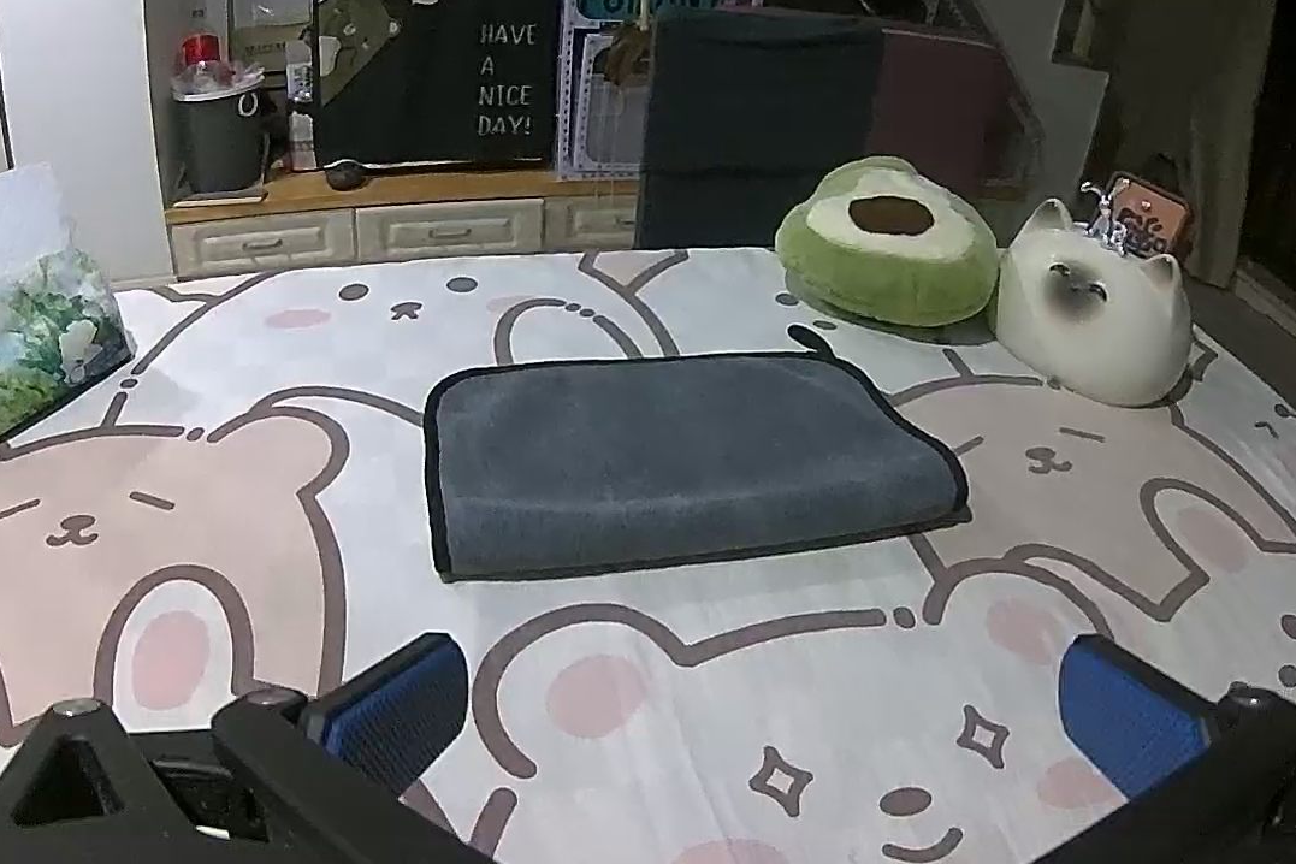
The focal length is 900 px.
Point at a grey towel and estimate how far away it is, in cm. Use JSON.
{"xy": [676, 465], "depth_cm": 51.4}
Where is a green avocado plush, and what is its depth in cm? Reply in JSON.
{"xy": [887, 260], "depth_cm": 65.9}
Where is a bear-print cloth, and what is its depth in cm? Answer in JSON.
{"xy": [165, 555], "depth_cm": 40.6}
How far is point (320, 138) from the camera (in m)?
1.974
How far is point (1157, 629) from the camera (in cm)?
47.4
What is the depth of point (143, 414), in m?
0.496
